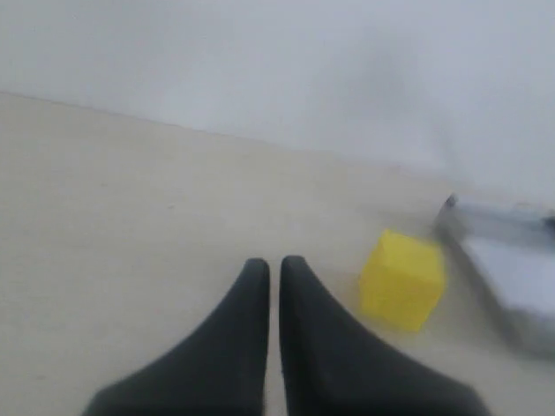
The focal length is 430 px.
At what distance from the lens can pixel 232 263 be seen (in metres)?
0.434

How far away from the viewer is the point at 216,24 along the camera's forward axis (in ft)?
1.997

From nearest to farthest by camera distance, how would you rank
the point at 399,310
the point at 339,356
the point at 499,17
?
the point at 339,356, the point at 399,310, the point at 499,17

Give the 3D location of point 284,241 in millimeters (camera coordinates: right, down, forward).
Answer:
(8, 37, 494)

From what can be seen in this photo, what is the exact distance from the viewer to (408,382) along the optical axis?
65mm

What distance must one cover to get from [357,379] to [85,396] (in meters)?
0.271

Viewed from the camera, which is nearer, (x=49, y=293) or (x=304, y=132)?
(x=49, y=293)

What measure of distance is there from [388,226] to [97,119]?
432 millimetres

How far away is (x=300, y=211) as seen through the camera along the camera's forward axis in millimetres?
560

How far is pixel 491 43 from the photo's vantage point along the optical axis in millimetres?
655

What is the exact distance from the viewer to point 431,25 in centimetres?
63.2

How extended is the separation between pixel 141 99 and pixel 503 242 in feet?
1.838

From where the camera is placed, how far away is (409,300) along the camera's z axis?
16.42 inches

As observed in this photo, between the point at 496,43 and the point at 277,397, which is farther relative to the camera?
the point at 496,43

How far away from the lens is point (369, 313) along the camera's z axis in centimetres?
43.6

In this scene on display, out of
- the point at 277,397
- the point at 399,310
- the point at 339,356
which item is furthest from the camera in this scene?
the point at 399,310

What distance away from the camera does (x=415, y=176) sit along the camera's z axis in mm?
778

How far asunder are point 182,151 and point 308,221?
7.98 inches

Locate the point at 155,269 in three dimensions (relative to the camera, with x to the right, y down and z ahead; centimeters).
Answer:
(-11.0, 5.5, 39.4)

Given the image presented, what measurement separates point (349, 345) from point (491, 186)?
2.695 ft

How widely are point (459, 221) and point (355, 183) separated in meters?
0.161

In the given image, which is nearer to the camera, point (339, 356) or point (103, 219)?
point (339, 356)

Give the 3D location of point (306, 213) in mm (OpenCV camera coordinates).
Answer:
(38, 7, 561)
